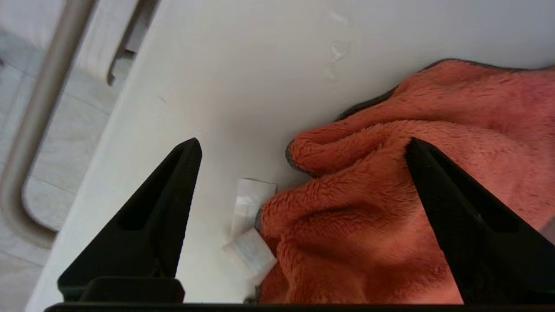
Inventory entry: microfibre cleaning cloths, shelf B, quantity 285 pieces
please estimate depth for the towel @ (390, 194)
I need it in cm.
=> The image puts the towel @ (390, 194) at a depth of 11.4 centimeters.
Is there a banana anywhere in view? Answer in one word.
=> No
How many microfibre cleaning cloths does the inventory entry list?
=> 285 pieces
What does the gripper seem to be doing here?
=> Handling a cloth
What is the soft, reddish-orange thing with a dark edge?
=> It looks like a crumpled cloth or towel with dark trim.
What distance separates the spot at pixel (523, 160) from the camera (cm)?
=> Measured from the camera, the spot at pixel (523, 160) is 12.6 centimeters away.
